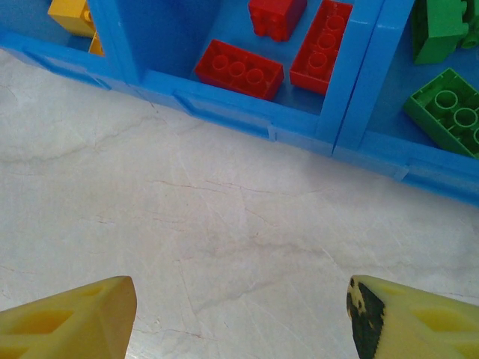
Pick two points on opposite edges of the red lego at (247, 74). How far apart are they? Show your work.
Real size ≈ 6.6 cm
Edge pixels: (202, 58), (278, 86)
Apparent size = √((278 − 202)² + (86 − 58)²) = 81 px
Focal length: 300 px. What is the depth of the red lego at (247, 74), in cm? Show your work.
Distance = focal length × real size ÷ apparent size = 300 × 6.6 ÷ 81 = 24.4 cm
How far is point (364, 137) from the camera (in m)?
0.166
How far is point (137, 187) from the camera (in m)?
0.257
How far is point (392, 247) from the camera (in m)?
0.201
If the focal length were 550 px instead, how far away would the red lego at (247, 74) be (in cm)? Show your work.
Distance = focal length × real size ÷ apparent size = 550 × 6.6 ÷ 81 = 44.8 cm
